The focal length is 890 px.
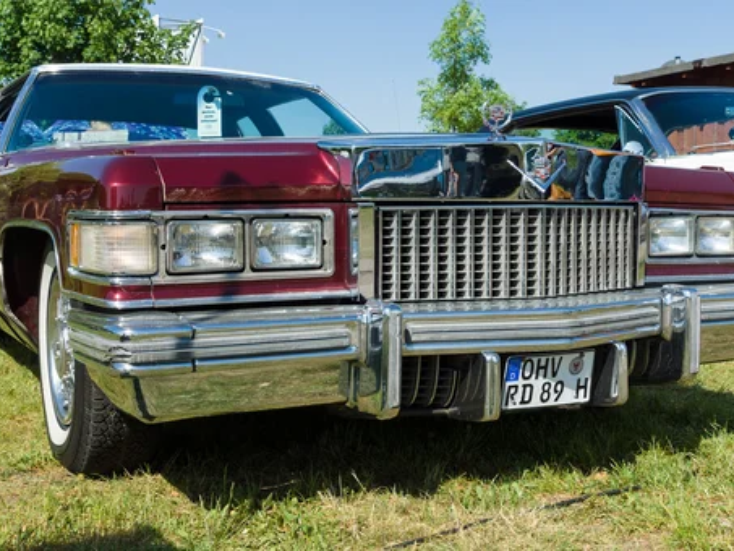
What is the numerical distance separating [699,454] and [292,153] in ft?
6.36

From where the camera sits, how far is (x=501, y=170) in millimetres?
2748

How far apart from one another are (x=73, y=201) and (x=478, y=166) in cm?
120

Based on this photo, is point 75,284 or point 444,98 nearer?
point 75,284

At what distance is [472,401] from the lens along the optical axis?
267cm

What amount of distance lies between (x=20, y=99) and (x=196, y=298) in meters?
2.09

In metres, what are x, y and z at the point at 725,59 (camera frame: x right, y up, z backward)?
(5.12, 3.09, -12.82)

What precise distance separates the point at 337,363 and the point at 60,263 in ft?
2.95

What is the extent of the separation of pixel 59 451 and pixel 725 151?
448cm

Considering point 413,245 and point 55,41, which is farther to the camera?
point 55,41

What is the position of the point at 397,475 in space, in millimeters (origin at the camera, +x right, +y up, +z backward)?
(106, -694, -3076)

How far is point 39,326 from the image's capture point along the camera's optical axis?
3.28 m

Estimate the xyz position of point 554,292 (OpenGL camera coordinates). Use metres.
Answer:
(0.62, -0.06, -2.94)

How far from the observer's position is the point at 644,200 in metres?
3.23

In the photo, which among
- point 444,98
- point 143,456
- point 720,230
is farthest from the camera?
point 444,98

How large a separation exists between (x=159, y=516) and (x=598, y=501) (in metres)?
1.37

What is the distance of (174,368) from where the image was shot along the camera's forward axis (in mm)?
2253

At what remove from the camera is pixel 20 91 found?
4118mm

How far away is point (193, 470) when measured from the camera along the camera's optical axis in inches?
119

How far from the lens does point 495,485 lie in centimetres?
297

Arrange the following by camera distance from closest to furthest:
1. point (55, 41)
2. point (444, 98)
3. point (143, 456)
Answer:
point (143, 456), point (55, 41), point (444, 98)

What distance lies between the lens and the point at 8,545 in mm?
2447

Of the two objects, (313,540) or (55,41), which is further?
(55,41)
